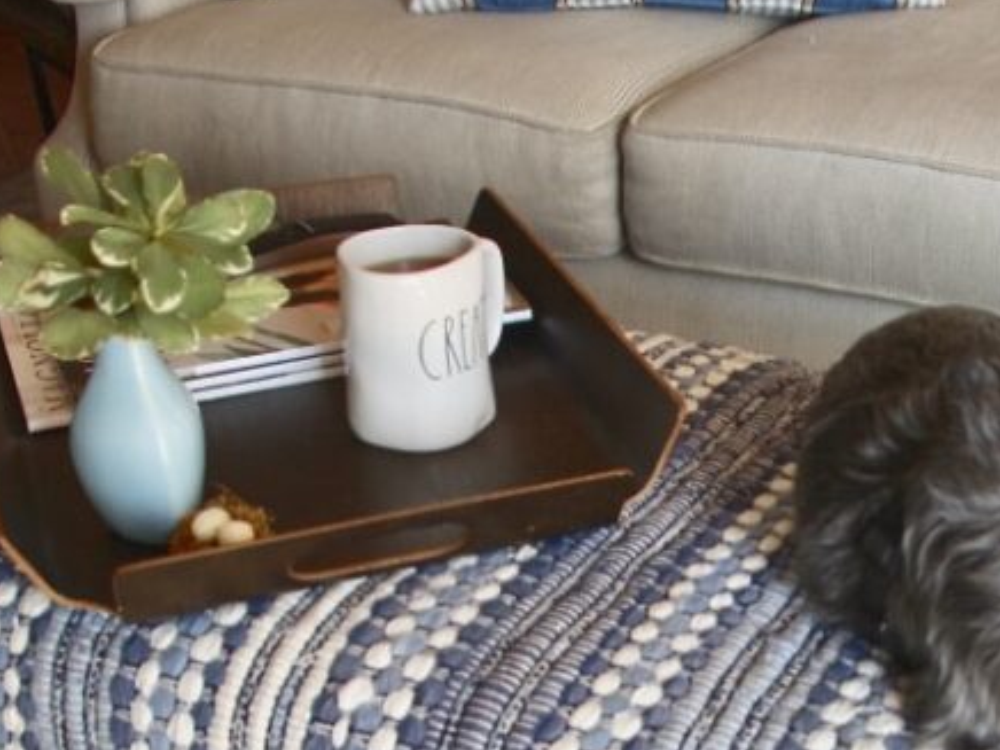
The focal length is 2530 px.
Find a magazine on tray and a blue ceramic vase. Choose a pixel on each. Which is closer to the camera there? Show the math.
Magazine on tray: pixel (228, 361), depth ≈ 145.2 cm
Blue ceramic vase: pixel (138, 441), depth ≈ 128.6 cm
Compare the depths: 128.6 < 145.2
Answer: blue ceramic vase
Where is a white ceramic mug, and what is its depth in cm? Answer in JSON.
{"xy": [420, 333], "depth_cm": 135.0}
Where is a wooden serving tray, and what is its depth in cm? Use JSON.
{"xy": [336, 475], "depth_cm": 137.3}
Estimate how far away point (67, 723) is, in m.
1.273
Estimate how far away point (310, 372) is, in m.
1.468
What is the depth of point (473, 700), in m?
1.229
